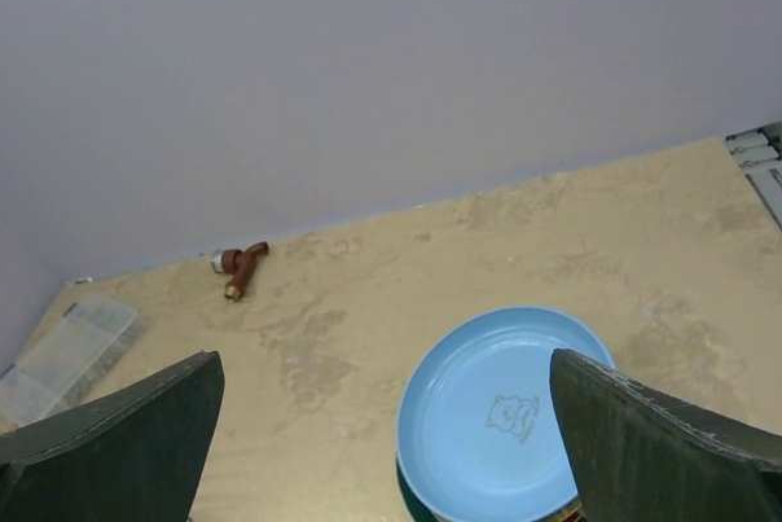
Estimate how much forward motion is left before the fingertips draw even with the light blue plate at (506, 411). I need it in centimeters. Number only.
16.5

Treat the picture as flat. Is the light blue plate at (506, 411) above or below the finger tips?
below

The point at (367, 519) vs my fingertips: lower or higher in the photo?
lower

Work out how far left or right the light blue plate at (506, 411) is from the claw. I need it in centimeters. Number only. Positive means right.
+10.6

